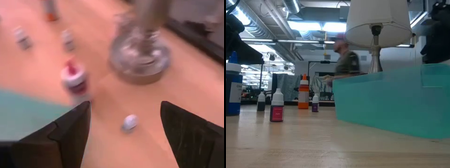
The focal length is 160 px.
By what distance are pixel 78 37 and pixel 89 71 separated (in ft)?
0.37

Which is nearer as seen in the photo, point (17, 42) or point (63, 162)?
point (63, 162)

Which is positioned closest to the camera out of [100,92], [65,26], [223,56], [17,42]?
[100,92]

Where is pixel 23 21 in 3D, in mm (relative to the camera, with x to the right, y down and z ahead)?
(-240, -168, 418)

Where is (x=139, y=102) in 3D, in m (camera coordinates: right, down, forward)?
(0.052, 0.036, 0.296)

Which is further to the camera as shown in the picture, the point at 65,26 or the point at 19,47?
the point at 65,26

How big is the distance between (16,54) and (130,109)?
0.937 ft

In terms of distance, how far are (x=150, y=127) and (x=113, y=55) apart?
15.5 cm

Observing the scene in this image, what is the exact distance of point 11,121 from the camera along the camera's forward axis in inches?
10.67

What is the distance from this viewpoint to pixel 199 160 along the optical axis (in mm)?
69

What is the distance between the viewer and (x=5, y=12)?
0.44 metres

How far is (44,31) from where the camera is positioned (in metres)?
0.40

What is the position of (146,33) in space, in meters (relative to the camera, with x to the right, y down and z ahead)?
(0.060, -0.086, 0.263)

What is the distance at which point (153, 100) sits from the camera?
299 millimetres

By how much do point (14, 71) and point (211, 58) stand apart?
442mm

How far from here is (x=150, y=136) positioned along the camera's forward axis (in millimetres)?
262

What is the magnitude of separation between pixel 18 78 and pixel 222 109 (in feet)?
1.35

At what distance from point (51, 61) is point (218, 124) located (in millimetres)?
359

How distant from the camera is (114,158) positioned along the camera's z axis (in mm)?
243

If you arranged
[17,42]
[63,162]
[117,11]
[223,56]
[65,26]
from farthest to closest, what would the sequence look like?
[117,11]
[65,26]
[17,42]
[223,56]
[63,162]

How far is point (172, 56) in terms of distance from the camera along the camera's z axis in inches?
14.14

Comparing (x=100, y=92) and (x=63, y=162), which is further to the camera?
(x=100, y=92)

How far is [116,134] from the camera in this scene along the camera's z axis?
0.865ft
